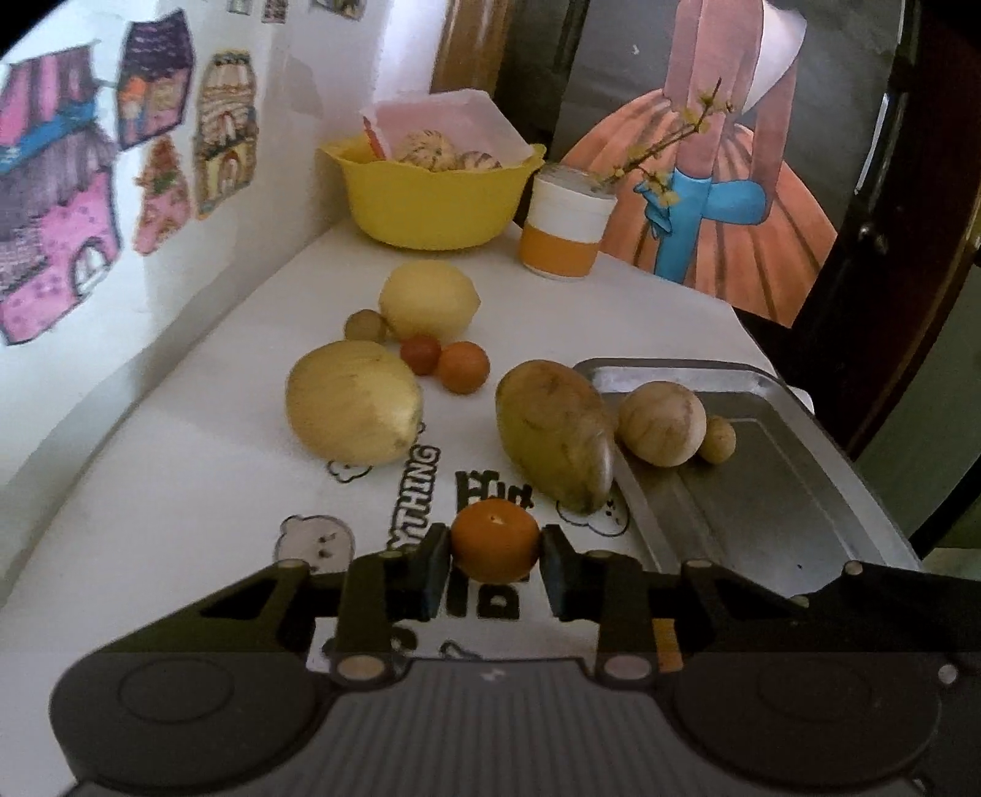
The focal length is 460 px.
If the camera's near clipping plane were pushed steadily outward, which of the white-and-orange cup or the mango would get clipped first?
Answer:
The mango
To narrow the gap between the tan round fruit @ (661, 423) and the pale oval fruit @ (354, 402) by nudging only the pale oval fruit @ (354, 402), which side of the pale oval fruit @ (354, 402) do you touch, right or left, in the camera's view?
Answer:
Left
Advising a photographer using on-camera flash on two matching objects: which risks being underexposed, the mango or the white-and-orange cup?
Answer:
The white-and-orange cup
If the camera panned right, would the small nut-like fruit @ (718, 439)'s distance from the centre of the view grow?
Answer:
No
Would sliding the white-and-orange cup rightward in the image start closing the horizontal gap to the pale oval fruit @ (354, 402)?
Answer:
No
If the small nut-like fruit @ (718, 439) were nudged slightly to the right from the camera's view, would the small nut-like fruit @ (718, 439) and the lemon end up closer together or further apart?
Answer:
Further apart
